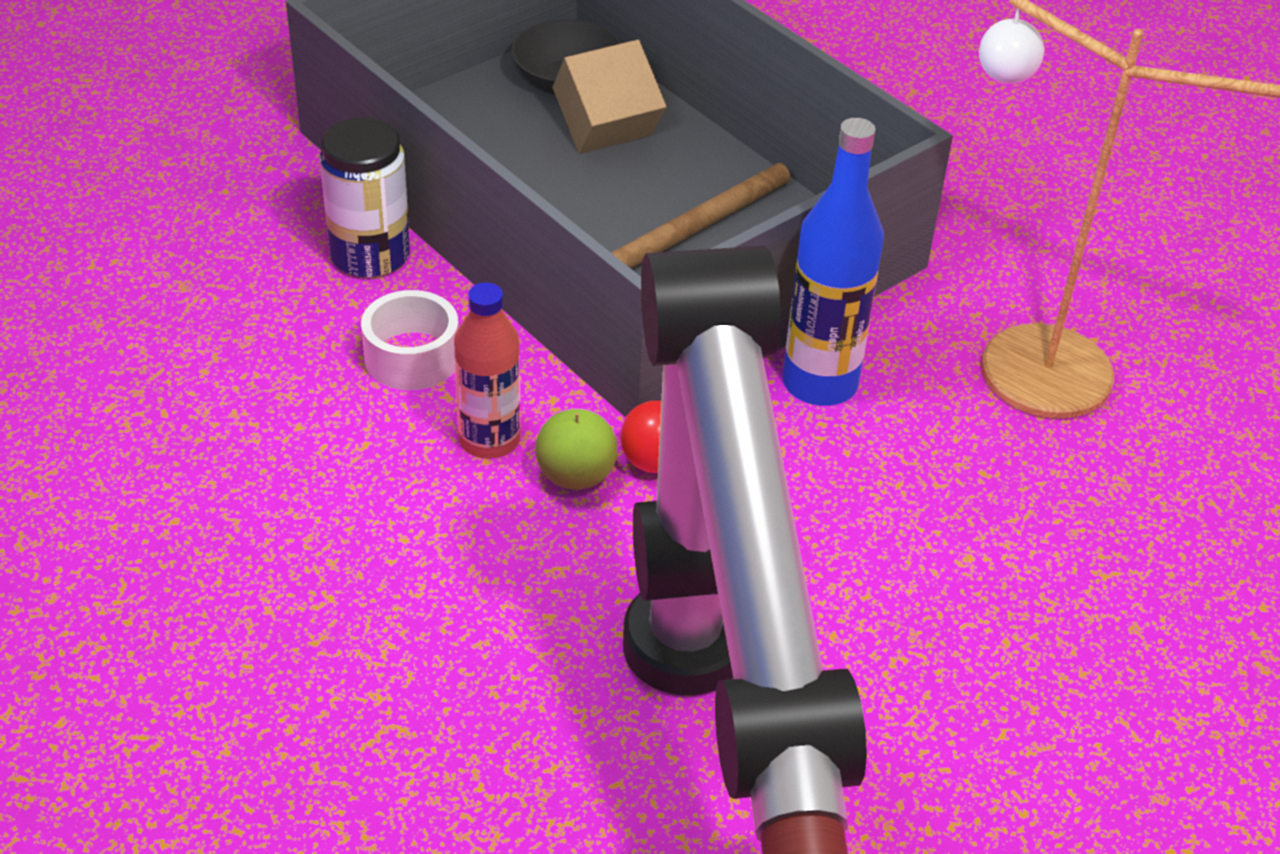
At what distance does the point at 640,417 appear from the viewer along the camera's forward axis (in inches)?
64.75

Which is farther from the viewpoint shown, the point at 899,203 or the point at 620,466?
the point at 899,203

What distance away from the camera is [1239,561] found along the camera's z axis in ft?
5.353

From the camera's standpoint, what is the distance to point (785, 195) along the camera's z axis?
1.988 meters

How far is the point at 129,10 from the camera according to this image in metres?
2.207

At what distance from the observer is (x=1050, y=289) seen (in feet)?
6.218

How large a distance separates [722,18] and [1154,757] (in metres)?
0.943

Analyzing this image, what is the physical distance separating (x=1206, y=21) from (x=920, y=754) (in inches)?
48.51

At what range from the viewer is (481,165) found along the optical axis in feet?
5.706

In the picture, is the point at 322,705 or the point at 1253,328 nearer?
the point at 322,705

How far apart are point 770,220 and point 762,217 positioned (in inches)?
10.86

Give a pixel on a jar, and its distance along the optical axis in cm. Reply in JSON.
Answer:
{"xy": [365, 197], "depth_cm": 178.7}

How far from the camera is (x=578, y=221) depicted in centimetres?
194.1

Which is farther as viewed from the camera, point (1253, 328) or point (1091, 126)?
point (1091, 126)

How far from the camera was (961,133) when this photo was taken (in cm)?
209.0

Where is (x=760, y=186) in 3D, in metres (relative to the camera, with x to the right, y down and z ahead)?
(0.131, -0.262, 1.963)

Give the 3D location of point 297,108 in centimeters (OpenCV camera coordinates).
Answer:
(-39.4, -36.7, 207.5)

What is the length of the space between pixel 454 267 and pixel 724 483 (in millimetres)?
731
